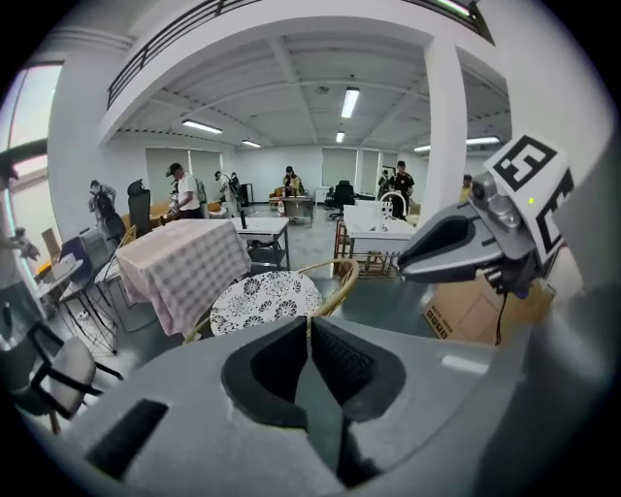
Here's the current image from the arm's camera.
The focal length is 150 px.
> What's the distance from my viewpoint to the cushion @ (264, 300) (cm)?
56.6
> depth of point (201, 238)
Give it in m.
0.694
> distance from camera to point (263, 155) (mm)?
5334
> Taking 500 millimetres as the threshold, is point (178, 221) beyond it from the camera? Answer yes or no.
yes
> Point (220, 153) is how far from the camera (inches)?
187.7
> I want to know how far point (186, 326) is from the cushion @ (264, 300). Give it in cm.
49.3
